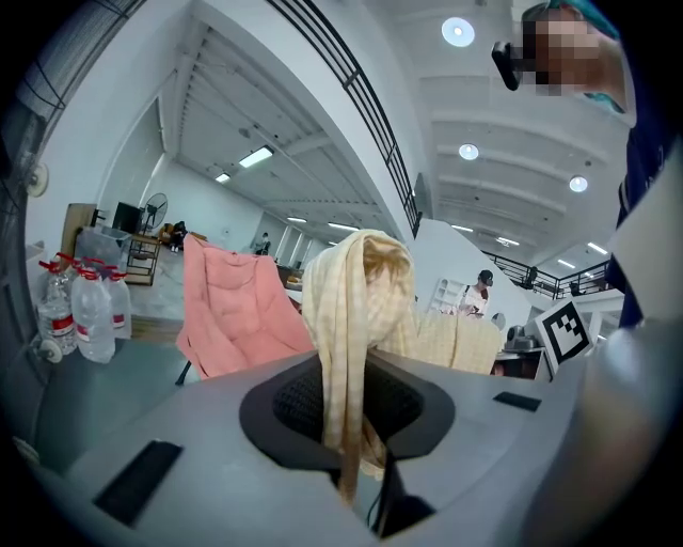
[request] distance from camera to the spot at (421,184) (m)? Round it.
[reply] The spot at (421,184) has a depth from the camera of 4.9 m.
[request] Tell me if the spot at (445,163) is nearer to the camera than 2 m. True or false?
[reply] False
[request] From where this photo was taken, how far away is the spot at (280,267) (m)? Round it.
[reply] The range from the camera to the spot at (280,267) is 5.0 m.
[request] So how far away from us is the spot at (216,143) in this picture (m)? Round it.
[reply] Measured from the camera, the spot at (216,143) is 2.5 m away.
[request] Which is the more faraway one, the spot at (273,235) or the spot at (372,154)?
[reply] When the spot at (273,235) and the spot at (372,154) are compared by camera distance, the farther is the spot at (273,235).
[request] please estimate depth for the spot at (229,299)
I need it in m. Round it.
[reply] The distance from the camera to the spot at (229,299) is 0.8 m.
